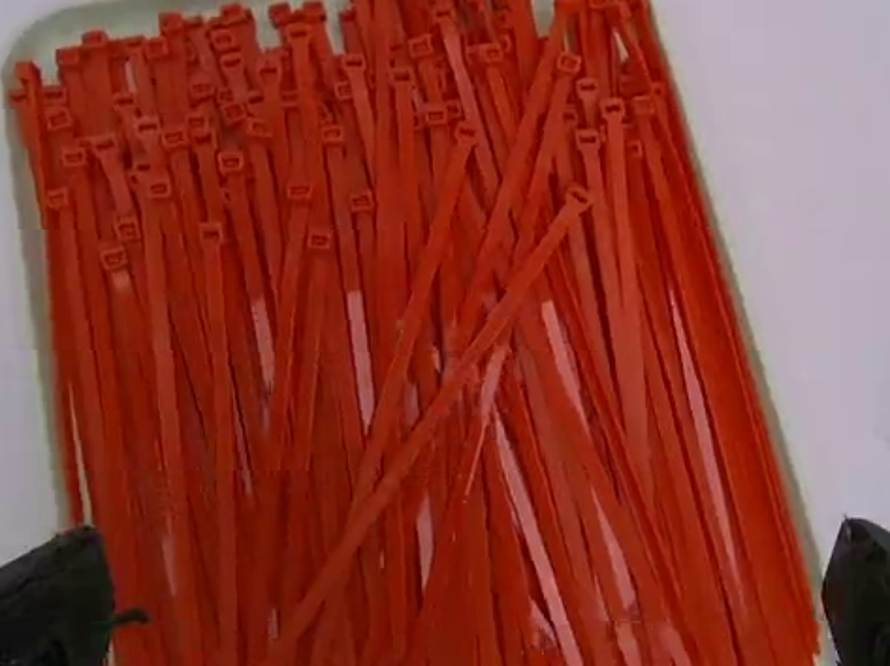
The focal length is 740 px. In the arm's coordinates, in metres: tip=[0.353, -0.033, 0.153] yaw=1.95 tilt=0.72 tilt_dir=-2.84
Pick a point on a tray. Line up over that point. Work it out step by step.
Tray: at (29, 36)
Where the gripper would land: (442, 518)
Gap right in the image: about -0.164 m
Gap up in the image: about 0.185 m
Image right, in the arm's axes = (cos(yaw), sin(yaw)) = (cos(1.95), sin(1.95)) = (-0.370, 0.929)
Image up, in the arm's axes = (-sin(yaw), cos(yaw)) = (-0.929, -0.370)
Move = gap right * image right + gap up * image up = -0.164 * (-0.370, 0.929) + 0.185 * (-0.929, -0.370) = (-0.111, -0.221) m
Goal = tip + move = (0.353, -0.033) + (-0.111, -0.221) = (0.242, -0.254) m
Distance to move = sqrt((-0.111)^2 + (-0.221)^2) = 0.247 m
Lined up before moving (within 0.02 m)? 0.247 >= 0.02, so no
